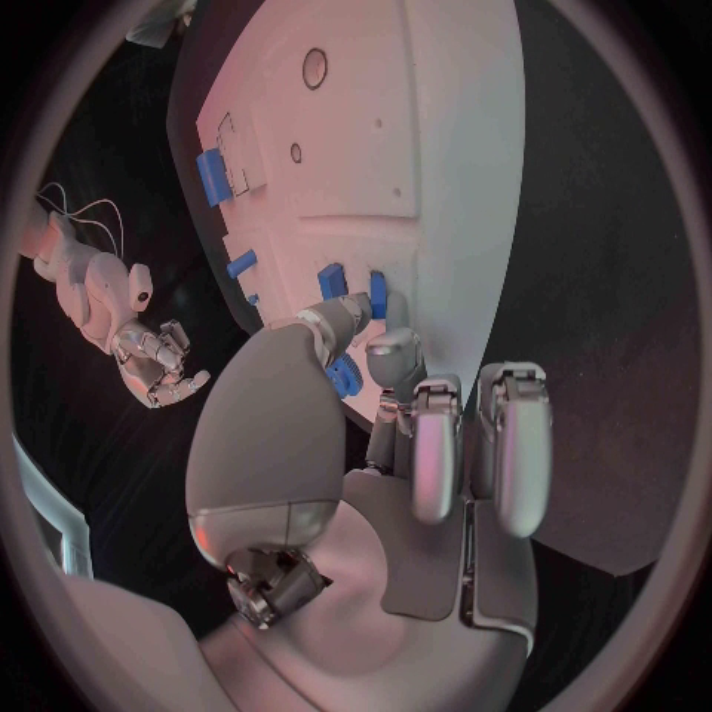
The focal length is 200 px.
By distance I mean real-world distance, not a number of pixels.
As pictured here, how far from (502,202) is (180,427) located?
1.328 meters

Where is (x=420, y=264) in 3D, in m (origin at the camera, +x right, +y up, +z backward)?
(0.038, 0.046, -0.118)

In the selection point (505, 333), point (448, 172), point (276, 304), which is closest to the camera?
point (448, 172)

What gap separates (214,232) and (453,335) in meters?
0.527

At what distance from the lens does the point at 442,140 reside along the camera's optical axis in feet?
0.231

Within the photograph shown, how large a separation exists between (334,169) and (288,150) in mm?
51

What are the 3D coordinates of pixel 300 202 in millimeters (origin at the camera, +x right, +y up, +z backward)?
(-48, 100, -143)

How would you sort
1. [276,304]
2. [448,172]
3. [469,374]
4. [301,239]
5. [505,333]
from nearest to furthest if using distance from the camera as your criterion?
[448,172]
[505,333]
[469,374]
[301,239]
[276,304]

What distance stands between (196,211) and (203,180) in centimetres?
36.6

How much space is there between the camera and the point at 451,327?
0.127 metres

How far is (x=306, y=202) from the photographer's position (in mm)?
139

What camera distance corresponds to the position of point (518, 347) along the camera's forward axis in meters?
0.103

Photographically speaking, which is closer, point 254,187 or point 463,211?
point 463,211

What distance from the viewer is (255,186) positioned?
0.520 feet

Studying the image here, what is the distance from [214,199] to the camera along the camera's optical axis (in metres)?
0.200

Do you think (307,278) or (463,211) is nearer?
(463,211)

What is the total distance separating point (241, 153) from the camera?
0.137 m

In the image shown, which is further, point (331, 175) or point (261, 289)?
point (261, 289)

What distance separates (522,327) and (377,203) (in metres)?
0.103

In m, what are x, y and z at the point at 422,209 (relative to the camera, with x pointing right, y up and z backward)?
(0.034, 0.065, -0.098)

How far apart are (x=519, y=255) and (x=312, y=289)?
17.9 centimetres

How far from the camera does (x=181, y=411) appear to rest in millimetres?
868

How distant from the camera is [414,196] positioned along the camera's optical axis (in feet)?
0.299
